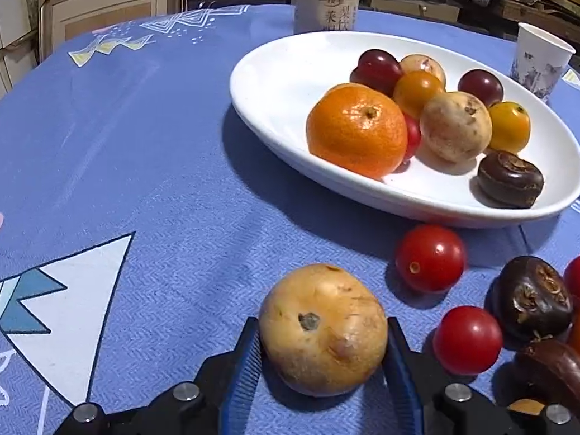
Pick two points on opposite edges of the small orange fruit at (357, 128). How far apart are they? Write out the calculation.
Actual size: about 4.8 cm
Endpoints: (312, 109), (406, 149)
Size in the image = sqrt((406 - 312)^2 + (149 - 109)^2) = 102 px
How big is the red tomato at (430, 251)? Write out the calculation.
Actual size: about 2.8 cm
Endpoints: (430, 225), (430, 292)
Size in the image = 292 - 225 = 67 px
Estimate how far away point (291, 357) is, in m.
0.103
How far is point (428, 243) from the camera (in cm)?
13.4
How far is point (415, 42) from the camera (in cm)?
29.3
